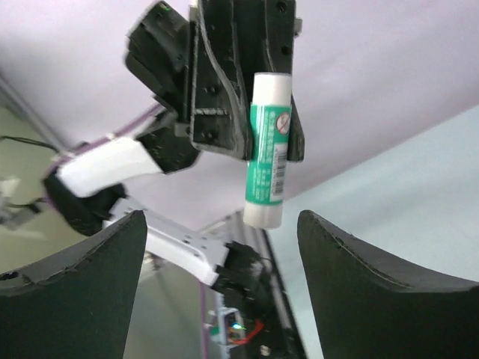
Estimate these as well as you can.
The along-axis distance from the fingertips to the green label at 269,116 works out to 3 centimeters.
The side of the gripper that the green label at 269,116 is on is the right.
